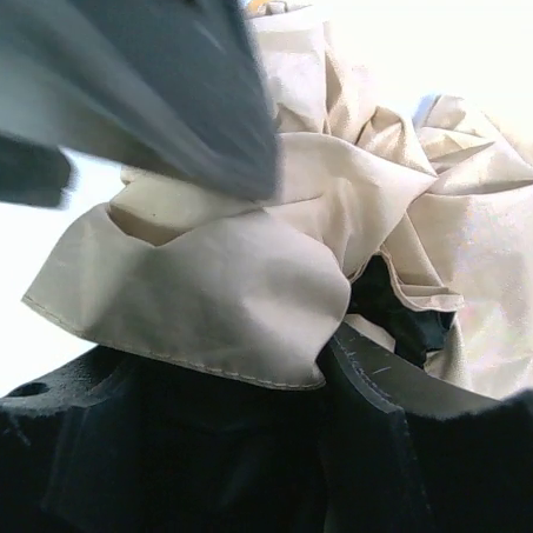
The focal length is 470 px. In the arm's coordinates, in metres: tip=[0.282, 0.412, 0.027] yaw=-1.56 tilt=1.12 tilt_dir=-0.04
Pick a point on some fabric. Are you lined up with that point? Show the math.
Fabric: at (435, 218)
Spot straight below the gripper: (237, 303)
Gap right in the picture ≈ 0.087 m
Gap up in the picture ≈ 0.040 m
Picture right, in the arm's axes = (cos(yaw), sin(yaw)) = (cos(-1.56), sin(-1.56)) = (0.011, -1.000)
Picture up, in the arm's axes = (-sin(yaw), cos(yaw)) = (1.000, 0.011)
Move = gap right × picture right + gap up × picture up = 0.087 × (0.011, -1.000) + 0.040 × (1.000, 0.011) = (0.041, -0.087) m
Target = tip + move = (0.282, 0.412) + (0.041, -0.087) = (0.323, 0.325) m
Length of the move = √(0.041² + (-0.087)²) = 0.096 m
Lined up (within 0.02 m)? 0.096 ≥ 0.02, so no
